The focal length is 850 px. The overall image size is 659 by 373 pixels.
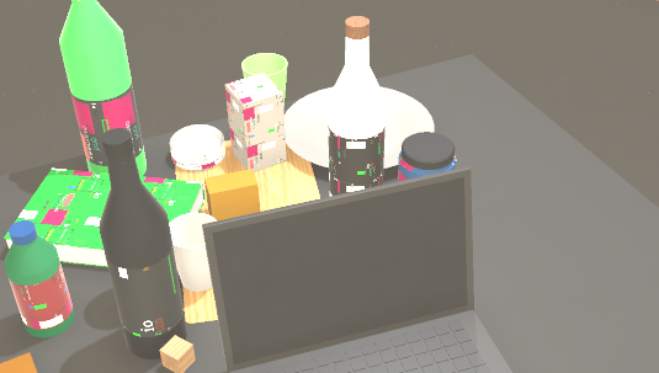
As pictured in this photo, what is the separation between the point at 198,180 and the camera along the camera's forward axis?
1298mm

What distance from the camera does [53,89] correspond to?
272.0 centimetres

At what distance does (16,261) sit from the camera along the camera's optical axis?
0.98 metres

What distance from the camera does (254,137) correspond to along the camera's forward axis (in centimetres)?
127.4

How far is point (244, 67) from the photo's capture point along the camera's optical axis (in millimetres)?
1381

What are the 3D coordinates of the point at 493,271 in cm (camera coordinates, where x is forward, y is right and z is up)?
(113.7, 21.6, -11.2)

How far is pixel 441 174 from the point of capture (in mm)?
980

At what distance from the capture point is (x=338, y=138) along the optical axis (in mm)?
1128

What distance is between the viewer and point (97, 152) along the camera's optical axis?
49.14 inches

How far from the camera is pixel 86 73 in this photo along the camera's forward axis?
45.81 inches

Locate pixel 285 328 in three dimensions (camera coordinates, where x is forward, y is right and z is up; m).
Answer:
(0.992, -0.052, -0.164)

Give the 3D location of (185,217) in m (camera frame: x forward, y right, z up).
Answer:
(1.101, -0.187, -0.040)
